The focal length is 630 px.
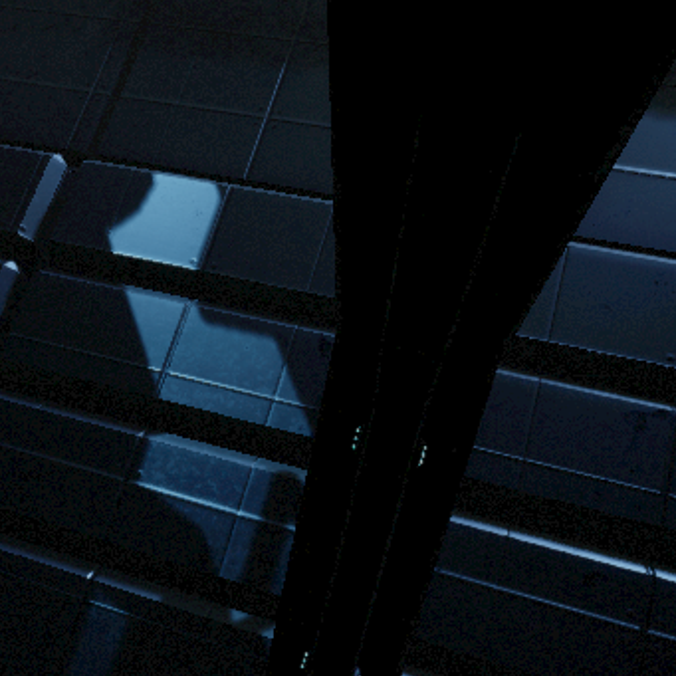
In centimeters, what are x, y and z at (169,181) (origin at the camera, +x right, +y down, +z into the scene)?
(-124, -109, 467)

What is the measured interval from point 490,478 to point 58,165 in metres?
3.83

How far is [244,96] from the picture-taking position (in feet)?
17.2

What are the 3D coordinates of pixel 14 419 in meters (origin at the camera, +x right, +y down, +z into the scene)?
(-2.13, 0.53, 3.90)

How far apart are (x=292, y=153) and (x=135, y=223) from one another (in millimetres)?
1296

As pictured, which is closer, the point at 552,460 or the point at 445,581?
the point at 445,581

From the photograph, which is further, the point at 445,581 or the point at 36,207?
the point at 36,207

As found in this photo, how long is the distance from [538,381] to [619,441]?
0.55 meters

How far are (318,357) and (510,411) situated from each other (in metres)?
1.19

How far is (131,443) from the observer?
3.82 meters

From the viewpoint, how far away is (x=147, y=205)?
4585 mm

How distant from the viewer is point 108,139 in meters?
5.12

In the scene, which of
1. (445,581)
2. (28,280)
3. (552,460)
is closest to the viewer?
(445,581)

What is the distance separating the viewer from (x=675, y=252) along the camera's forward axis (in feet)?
15.0

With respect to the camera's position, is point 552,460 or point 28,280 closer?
point 552,460

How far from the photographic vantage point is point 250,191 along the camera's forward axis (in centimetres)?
461

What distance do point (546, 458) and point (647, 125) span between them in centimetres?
261

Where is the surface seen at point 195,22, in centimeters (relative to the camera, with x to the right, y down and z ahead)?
(-122, -254, 560)

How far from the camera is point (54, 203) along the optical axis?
4779 mm

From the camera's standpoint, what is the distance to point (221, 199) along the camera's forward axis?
4588mm

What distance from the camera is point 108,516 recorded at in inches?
142

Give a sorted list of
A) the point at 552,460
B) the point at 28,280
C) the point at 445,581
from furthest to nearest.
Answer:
the point at 28,280 → the point at 552,460 → the point at 445,581

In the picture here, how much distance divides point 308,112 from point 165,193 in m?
1.30
